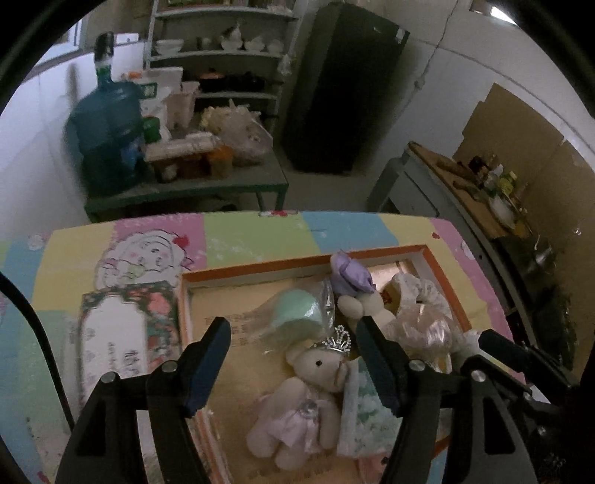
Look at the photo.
(1) distance from camera to the orange-rimmed box at pixel 441,277 in m?
Solution: Roughly 0.251 m from the viewpoint.
(2) Need to know the nearer one: the spot at 423,121 or the cream teddy bear at pixel 297,402.
Solution: The nearer one is the cream teddy bear at pixel 297,402.
(3) Tell me: the spot at 435,328 or the spot at 226,127, which is nearer the camera?
Solution: The spot at 435,328 is closer to the camera.
(4) I'm wondering how far the spot at 226,127 is from the spot at 435,328. (in m)
Solution: Approximately 0.910 m.
